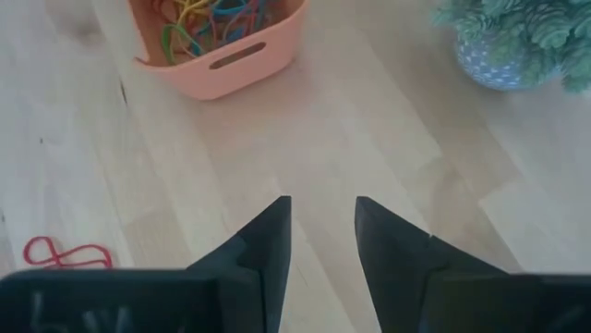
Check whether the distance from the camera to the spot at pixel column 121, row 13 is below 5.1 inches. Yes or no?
No.
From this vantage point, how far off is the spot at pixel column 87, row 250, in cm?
25.5 centimeters.
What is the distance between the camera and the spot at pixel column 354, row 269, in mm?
242 millimeters.
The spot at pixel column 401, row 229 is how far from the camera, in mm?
80 millimeters.
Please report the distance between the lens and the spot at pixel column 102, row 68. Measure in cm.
30.1 centimeters.
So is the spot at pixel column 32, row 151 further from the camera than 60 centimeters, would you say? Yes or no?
No.
